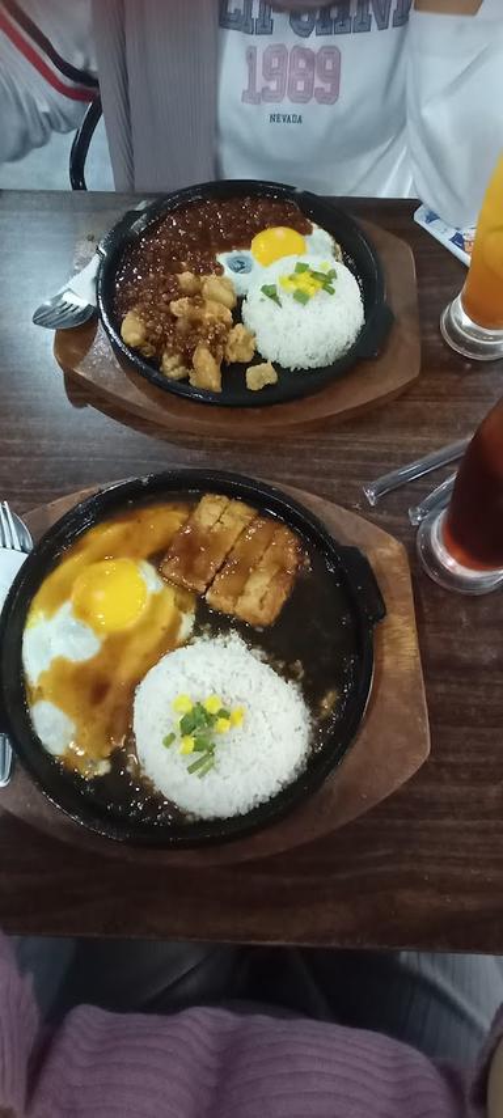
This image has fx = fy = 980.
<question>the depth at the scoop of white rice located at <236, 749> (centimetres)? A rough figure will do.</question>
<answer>approx. 58 cm</answer>
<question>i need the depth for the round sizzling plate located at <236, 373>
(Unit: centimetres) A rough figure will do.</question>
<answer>approx. 72 cm</answer>
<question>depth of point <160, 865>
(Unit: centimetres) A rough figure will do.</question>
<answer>approx. 57 cm</answer>
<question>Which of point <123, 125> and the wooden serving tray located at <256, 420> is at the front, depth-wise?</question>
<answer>the wooden serving tray located at <256, 420></answer>
